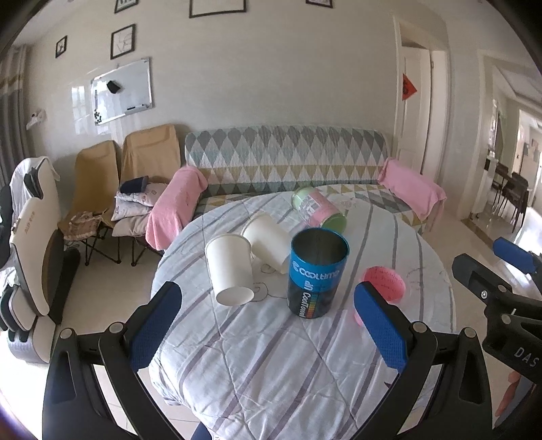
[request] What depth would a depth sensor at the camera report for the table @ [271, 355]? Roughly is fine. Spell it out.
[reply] twenty-one centimetres
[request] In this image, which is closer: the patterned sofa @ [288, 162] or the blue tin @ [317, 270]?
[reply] the blue tin
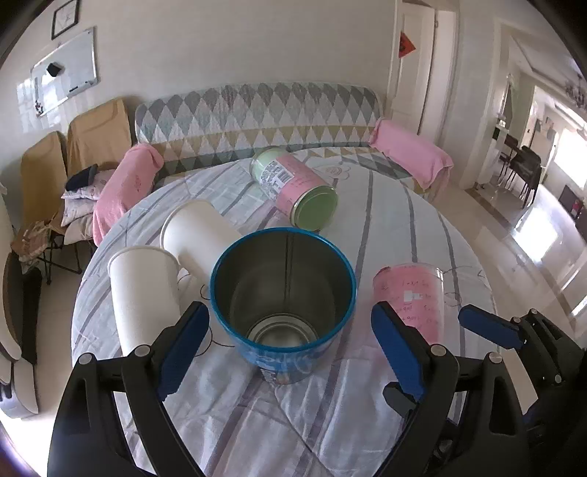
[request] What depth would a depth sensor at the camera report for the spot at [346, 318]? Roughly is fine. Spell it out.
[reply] eight centimetres
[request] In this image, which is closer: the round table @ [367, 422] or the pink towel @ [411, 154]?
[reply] the round table
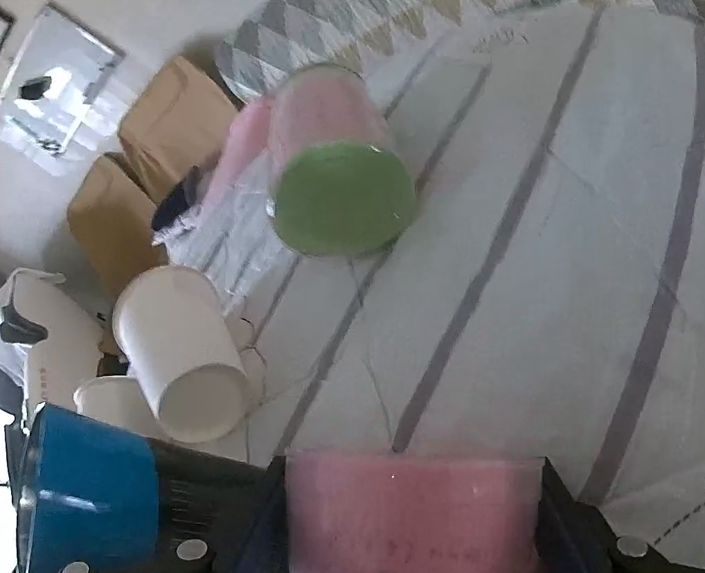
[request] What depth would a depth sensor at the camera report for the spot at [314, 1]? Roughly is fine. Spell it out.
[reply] ninety-nine centimetres
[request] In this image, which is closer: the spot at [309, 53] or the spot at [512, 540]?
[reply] the spot at [512, 540]
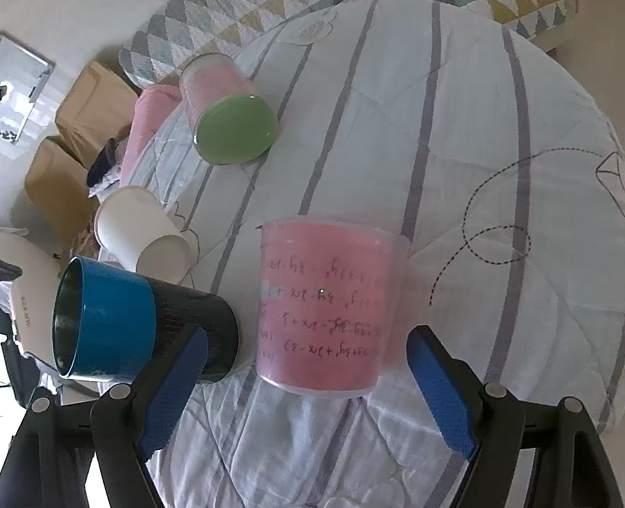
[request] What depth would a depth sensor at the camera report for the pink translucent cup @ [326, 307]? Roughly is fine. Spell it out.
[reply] eleven centimetres
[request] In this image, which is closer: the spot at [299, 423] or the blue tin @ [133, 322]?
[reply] the blue tin @ [133, 322]
